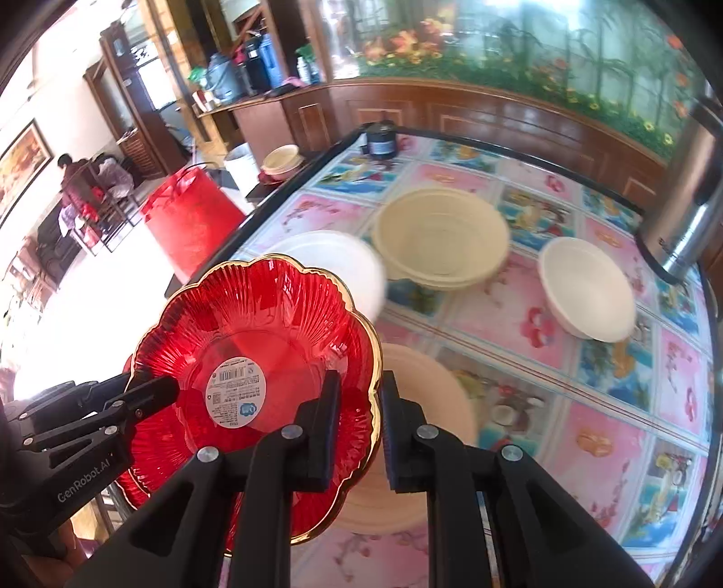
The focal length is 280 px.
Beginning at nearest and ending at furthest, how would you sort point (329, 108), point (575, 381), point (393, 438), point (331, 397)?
point (393, 438) < point (331, 397) < point (575, 381) < point (329, 108)

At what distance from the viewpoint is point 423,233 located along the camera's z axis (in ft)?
1.072

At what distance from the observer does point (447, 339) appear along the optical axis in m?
0.252

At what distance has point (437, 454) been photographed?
67mm

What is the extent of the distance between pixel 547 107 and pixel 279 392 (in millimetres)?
1186

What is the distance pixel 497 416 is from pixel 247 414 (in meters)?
0.197

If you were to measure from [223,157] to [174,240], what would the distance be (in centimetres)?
165.3

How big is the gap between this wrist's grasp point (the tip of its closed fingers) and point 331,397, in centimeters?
3.4

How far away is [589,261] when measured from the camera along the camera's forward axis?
0.234 metres

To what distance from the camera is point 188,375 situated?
0.506 ft

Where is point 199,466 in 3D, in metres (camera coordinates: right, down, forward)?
(-0.045, 0.045, 0.059)

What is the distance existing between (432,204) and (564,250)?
16.5cm

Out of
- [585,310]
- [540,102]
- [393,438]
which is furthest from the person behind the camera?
[540,102]

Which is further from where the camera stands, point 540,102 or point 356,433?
point 540,102

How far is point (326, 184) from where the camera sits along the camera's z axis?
0.425 m

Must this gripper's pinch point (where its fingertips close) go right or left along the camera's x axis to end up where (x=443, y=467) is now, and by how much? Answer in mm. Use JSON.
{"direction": "right", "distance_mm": 21}

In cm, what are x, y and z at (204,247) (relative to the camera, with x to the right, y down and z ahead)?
(-38.2, -14.6, 60.2)

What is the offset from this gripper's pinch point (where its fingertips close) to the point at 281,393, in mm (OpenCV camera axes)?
(-44, 12, 16)

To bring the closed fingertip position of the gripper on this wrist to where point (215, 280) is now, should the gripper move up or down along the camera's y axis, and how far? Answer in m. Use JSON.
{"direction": "up", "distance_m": 0.053}

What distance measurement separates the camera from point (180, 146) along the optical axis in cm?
259.3

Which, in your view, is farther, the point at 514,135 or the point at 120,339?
the point at 120,339

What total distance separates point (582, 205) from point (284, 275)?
46.0 cm

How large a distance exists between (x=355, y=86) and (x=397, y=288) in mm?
1191

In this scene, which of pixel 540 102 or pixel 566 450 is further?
pixel 540 102

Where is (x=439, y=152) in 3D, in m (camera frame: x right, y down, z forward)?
(0.145, -0.278, 0.433)

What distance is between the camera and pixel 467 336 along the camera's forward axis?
9.83 inches

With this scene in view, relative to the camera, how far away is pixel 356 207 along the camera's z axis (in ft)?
1.238
